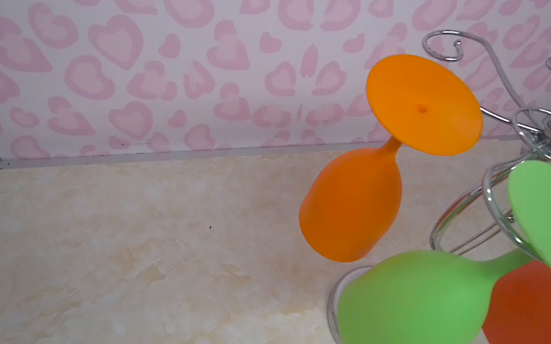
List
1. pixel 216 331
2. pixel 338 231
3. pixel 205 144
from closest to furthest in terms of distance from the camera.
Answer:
1. pixel 338 231
2. pixel 216 331
3. pixel 205 144

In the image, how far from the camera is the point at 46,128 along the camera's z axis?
0.585 meters

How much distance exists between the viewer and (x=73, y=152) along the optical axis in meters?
0.628

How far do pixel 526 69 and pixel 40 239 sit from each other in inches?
36.05

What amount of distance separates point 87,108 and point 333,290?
485 millimetres

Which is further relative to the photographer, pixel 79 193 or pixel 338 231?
pixel 79 193

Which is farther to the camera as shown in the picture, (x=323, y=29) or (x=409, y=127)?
(x=323, y=29)

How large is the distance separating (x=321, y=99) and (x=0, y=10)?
1.633ft

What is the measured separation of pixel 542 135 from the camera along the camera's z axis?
0.243m

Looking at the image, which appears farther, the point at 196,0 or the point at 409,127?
the point at 196,0

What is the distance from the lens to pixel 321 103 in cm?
67.6

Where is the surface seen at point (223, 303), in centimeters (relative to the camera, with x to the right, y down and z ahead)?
(-7.4, 17.3, 46.3)

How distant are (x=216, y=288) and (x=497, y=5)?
62.8 cm

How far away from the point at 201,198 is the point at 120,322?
0.222 meters

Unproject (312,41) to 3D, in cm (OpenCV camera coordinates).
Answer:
(5.8, -19.6, 59.1)

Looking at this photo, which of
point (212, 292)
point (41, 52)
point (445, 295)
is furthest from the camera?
point (41, 52)

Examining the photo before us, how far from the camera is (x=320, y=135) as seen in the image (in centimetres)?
72.6

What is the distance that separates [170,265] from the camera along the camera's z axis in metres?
0.493

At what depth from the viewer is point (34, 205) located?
1.742 feet

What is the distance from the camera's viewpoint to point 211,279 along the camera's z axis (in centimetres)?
48.6

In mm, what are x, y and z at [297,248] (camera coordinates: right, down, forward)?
(33, 116, 540)

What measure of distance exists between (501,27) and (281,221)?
50.3cm

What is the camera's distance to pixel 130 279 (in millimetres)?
470
